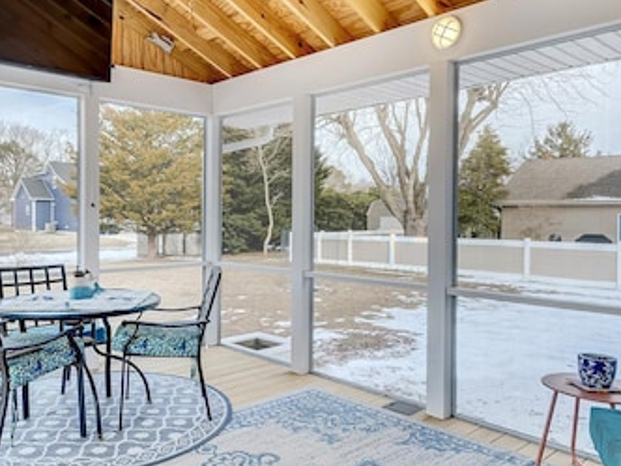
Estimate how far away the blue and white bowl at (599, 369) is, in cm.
270.1
